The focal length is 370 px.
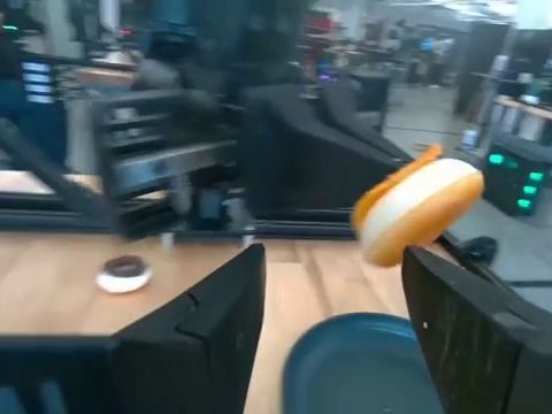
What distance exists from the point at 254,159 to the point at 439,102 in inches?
164.19

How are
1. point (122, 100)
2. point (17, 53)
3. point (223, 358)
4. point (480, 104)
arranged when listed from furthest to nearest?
point (480, 104) → point (17, 53) → point (122, 100) → point (223, 358)

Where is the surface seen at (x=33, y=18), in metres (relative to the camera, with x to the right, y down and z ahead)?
(-1.025, -0.798, 1.617)

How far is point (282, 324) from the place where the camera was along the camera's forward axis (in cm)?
38.3

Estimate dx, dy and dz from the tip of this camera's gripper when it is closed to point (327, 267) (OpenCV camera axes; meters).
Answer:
(0.052, 0.061, 0.380)

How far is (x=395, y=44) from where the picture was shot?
3763 millimetres

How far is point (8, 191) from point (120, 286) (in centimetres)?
25.1

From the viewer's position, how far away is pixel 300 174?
17.3cm

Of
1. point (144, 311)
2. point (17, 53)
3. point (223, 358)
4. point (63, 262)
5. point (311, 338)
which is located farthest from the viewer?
point (17, 53)

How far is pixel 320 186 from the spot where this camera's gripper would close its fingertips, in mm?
68

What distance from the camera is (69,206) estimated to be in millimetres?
477

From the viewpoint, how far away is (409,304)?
0.319 feet

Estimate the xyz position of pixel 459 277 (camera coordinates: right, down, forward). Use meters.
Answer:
(0.041, 0.016, 0.081)

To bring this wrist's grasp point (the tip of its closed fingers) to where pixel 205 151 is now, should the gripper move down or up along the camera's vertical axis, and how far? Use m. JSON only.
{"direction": "up", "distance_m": 0.045}

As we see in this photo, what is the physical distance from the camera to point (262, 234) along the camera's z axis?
1.727ft

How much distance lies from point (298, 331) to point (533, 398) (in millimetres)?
336

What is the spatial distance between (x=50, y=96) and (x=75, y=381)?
1952mm

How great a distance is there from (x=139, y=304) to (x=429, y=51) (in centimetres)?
408.2

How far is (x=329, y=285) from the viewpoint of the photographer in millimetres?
453

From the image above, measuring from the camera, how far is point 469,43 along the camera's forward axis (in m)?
3.54

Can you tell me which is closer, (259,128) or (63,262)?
(259,128)

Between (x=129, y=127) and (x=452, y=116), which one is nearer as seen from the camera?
(x=129, y=127)

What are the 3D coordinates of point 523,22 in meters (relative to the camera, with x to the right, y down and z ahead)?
(2.283, -1.701, 3.280)

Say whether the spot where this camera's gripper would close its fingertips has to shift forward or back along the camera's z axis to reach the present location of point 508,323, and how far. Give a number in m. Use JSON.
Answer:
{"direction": "back", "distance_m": 0.046}

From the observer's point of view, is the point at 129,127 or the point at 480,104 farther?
the point at 480,104

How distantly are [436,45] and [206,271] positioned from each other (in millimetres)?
4016

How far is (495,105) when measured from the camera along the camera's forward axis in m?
3.50
